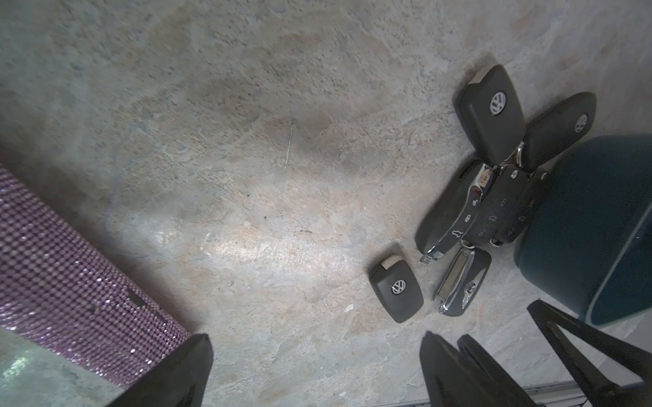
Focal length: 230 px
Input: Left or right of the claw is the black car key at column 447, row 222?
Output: right
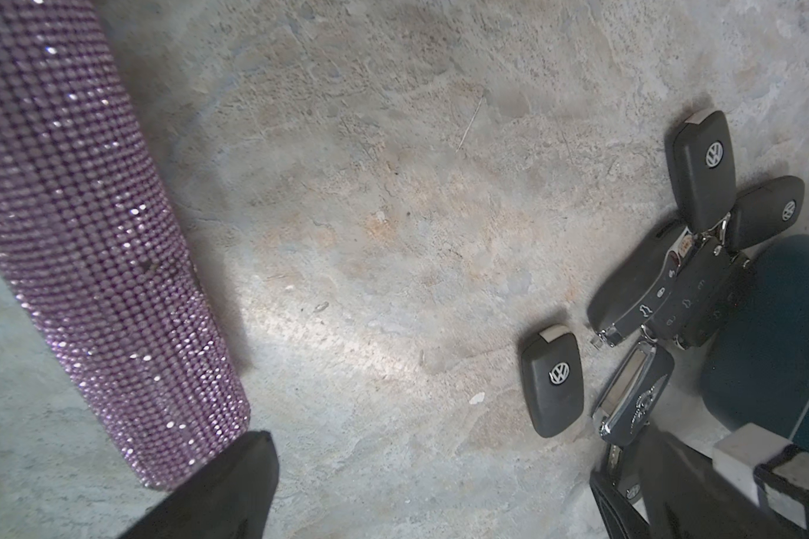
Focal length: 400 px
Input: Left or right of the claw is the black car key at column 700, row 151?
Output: right
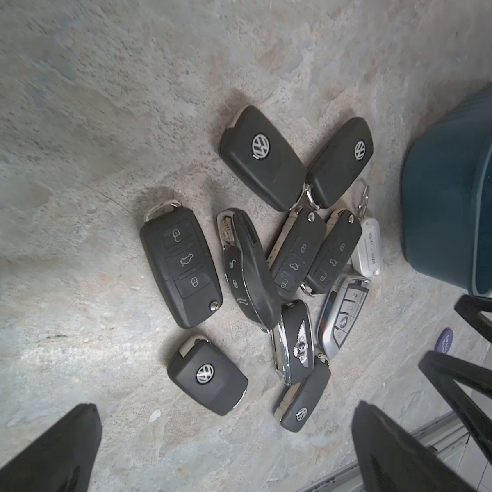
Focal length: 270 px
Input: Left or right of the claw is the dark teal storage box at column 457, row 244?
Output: right
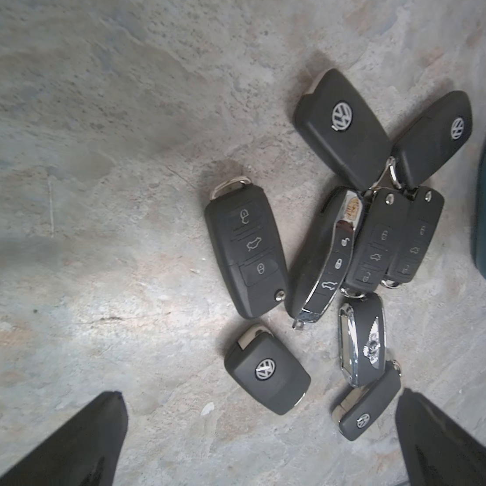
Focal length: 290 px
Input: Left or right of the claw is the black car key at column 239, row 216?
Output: left
